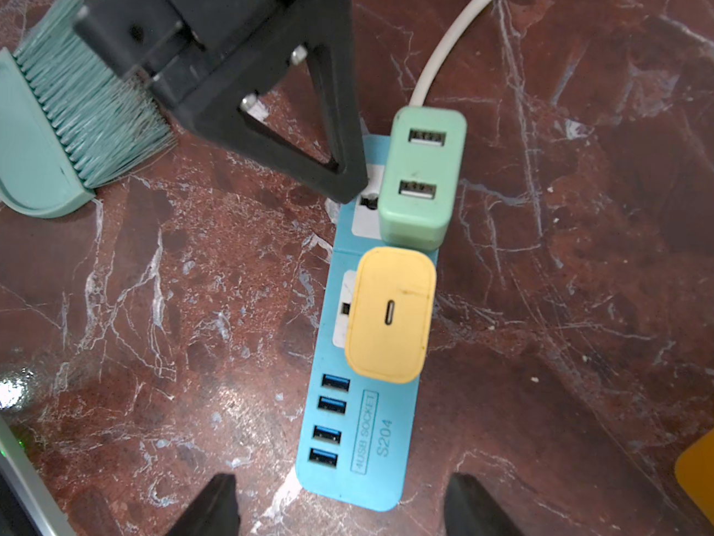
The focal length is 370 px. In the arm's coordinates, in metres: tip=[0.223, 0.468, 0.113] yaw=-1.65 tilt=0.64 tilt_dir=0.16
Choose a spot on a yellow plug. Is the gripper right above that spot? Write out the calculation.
Yellow plug: at (391, 311)
Spot straight below the gripper: (370, 427)
Offset right in the image ≈ 0.011 m
Offset up in the image ≈ 0.045 m
Image right, in the arm's axes = (cos(yaw), sin(yaw)) = (cos(-1.65), sin(-1.65)) = (-0.079, -0.997)
Image up, in the arm's axes = (-sin(yaw), cos(yaw)) = (0.997, -0.079)
Move = offset right × image right + offset up × image up = 0.011 × (-0.079, -0.997) + 0.045 × (0.997, -0.079) = (0.044, -0.015) m
New position = tip + move = (0.223, 0.468) + (0.044, -0.015) = (0.267, 0.453) m
Distance to move = √(0.044² + (-0.015)²) = 0.046 m
Lined up (within 0.02 m)? 0.046 ≥ 0.02, so no
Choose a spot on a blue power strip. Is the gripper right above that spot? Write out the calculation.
Blue power strip: at (350, 464)
Spot straight below the gripper: (370, 427)
Offset right in the image ≈ -0.009 m
Offset up in the image ≈ -0.015 m
Image right, in the arm's axes = (cos(yaw), sin(yaw)) = (cos(-1.65), sin(-1.65)) = (-0.079, -0.997)
Image up, in the arm's axes = (-sin(yaw), cos(yaw)) = (0.997, -0.079)
Move = offset right × image right + offset up × image up = -0.009 × (-0.079, -0.997) + (-0.015) × (0.997, -0.079) = (-0.014, 0.010) m
New position = tip + move = (0.223, 0.468) + (-0.014, 0.010) = (0.209, 0.478) m
Distance to move = √((-0.014)² + 0.010²) = 0.017 m
Lined up (within 0.02 m)? 0.017 < 0.02, so yes
